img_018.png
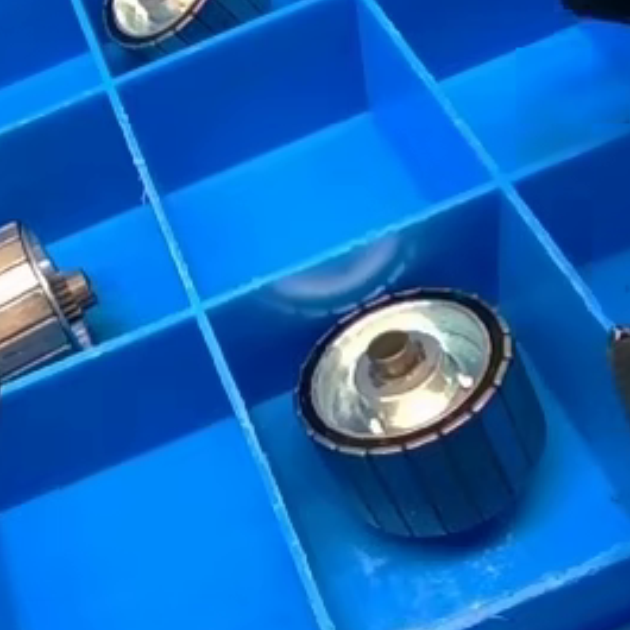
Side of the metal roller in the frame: right.
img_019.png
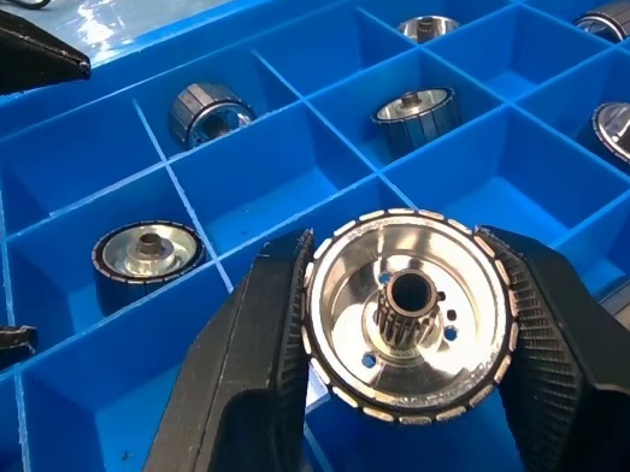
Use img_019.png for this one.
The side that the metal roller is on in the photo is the right.
